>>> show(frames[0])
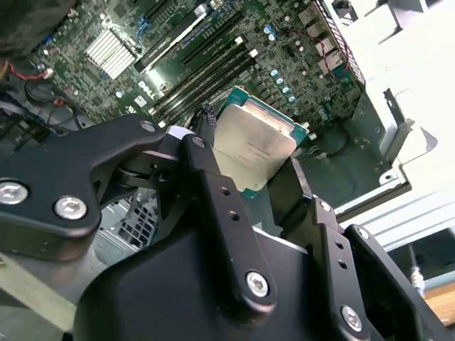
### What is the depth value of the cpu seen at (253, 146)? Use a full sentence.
The z-distance from the camera to the cpu seen at (253, 146) is 14.9 cm.

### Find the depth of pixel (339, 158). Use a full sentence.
Measured from the camera, pixel (339, 158) is 33.6 cm away.

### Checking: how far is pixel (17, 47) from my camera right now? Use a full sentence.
The z-distance from the camera to pixel (17, 47) is 27.9 cm.

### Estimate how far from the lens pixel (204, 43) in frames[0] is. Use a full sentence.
In camera coordinates, pixel (204, 43) in frames[0] has a depth of 32.5 cm.

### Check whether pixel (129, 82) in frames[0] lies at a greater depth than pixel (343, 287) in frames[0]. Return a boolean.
True

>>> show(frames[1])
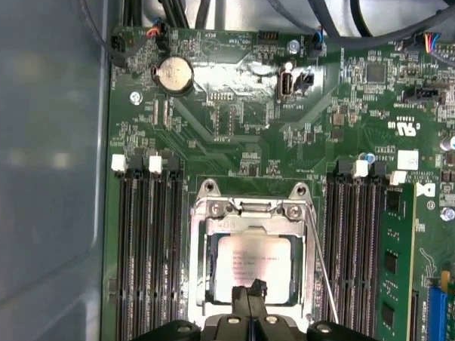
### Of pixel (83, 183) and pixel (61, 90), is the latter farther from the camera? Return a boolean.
False

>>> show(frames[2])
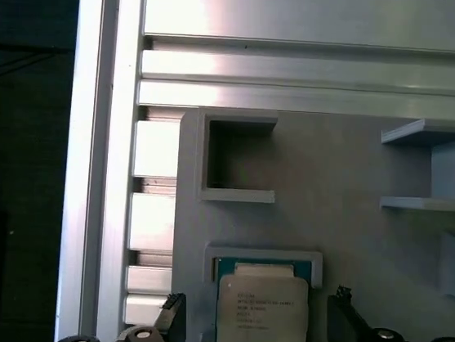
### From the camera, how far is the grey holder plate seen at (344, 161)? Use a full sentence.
The grey holder plate seen at (344, 161) has a depth from the camera of 17.0 cm.

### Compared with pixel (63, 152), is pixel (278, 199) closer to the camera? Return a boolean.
True

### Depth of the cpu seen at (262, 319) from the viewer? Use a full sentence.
The cpu seen at (262, 319) is at a depth of 15.1 cm.

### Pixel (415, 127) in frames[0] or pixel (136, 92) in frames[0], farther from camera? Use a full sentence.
Between pixel (415, 127) in frames[0] and pixel (136, 92) in frames[0], the more distant from the lens is pixel (136, 92) in frames[0].

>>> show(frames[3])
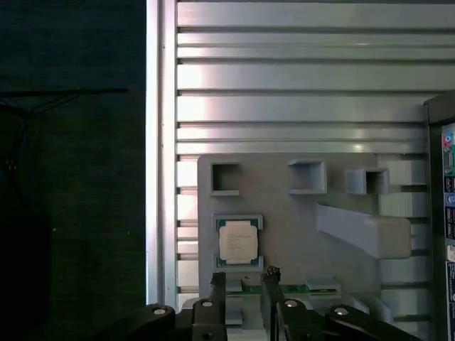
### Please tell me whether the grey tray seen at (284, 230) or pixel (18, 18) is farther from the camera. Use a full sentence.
Of the grey tray seen at (284, 230) and pixel (18, 18), the more remote from the camera is pixel (18, 18).

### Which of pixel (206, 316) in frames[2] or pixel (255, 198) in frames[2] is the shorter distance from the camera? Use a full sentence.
Between pixel (255, 198) in frames[2] and pixel (206, 316) in frames[2], the nearer to the camera turns out to be pixel (255, 198) in frames[2].

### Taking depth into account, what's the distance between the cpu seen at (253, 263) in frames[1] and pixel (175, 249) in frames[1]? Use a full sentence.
The actual distance between the cpu seen at (253, 263) in frames[1] and pixel (175, 249) in frames[1] is close to 4.7 cm.

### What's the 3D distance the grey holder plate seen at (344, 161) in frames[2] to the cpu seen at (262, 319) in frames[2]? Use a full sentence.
A straight line from the grey holder plate seen at (344, 161) in frames[2] to the cpu seen at (262, 319) in frames[2] would be 9.0 cm long.

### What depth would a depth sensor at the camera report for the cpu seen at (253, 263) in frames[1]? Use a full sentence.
The cpu seen at (253, 263) in frames[1] appears at a camera distance of 17.5 cm.

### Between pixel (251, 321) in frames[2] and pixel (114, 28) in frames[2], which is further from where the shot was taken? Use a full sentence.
Of the pair pixel (114, 28) in frames[2] and pixel (251, 321) in frames[2], the one farther out is pixel (114, 28) in frames[2].

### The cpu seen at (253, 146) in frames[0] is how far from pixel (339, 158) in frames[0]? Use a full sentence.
From pixel (339, 158) in frames[0] to the cpu seen at (253, 146) in frames[0] it is 22.2 cm.

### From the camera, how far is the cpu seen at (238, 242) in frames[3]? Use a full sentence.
The cpu seen at (238, 242) in frames[3] appears at a camera distance of 31.8 cm.

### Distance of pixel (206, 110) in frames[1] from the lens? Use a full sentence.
The depth of pixel (206, 110) in frames[1] is 18.4 cm.

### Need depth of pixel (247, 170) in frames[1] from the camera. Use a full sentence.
The distance between the lens and pixel (247, 170) in frames[1] is 18.3 cm.

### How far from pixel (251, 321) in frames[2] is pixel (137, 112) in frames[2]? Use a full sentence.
Measured point to point, pixel (137, 112) in frames[2] and pixel (251, 321) in frames[2] are 12.5 cm apart.

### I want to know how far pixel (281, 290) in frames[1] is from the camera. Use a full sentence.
The z-distance from the camera to pixel (281, 290) in frames[1] is 17.5 cm.

